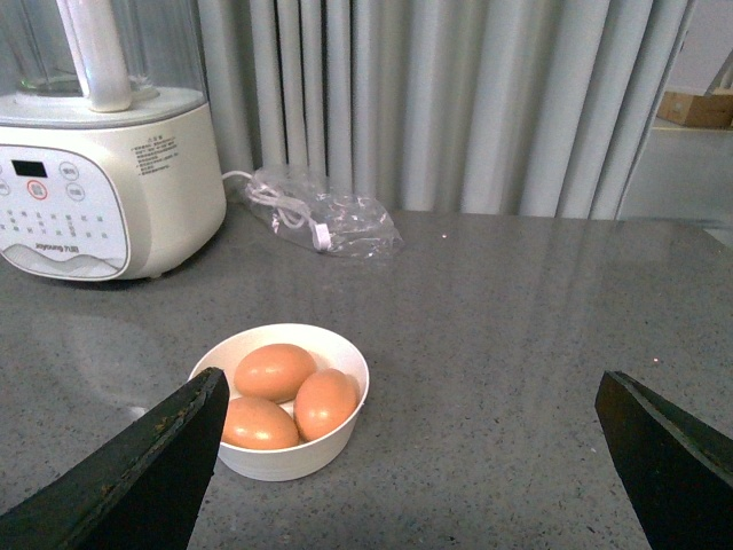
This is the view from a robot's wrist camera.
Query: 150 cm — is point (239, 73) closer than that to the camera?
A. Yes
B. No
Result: A.
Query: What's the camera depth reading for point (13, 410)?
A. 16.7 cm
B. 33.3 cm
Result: B.
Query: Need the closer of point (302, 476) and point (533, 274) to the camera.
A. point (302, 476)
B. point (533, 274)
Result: A.
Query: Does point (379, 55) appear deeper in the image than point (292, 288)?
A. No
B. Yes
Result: B.
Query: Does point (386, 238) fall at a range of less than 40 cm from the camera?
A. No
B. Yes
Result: A.
